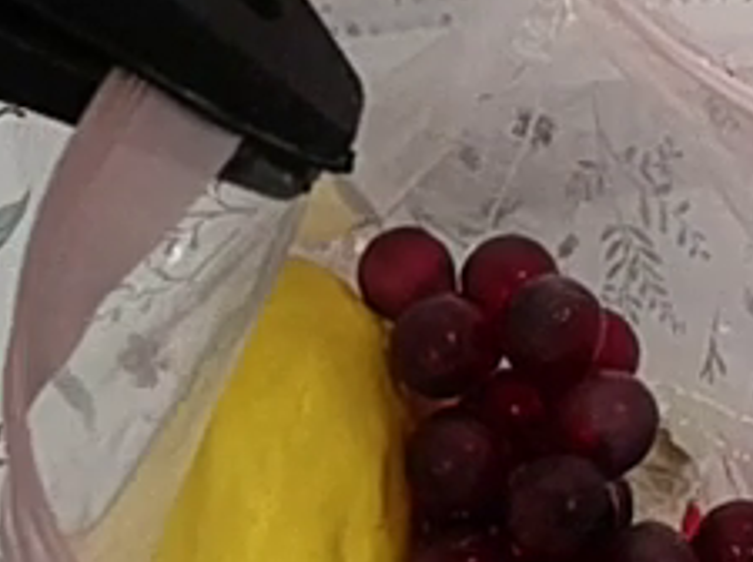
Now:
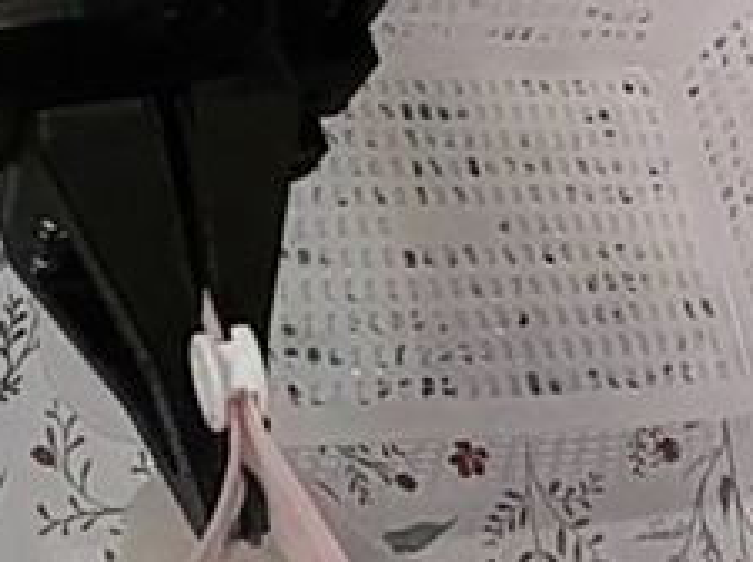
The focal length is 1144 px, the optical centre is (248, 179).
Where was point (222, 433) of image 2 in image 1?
moved
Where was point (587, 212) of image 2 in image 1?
out of view
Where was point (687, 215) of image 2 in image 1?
out of view
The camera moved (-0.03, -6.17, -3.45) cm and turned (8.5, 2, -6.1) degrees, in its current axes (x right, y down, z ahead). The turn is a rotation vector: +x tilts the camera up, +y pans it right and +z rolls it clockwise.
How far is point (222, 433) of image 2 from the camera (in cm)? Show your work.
In image 1: it moved, so can't triangulate
Estimated depth ≈ 18.3 cm
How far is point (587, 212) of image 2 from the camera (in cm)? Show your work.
In image 1: out of view, so can't triangulate
Estimated depth ≈ 53.2 cm
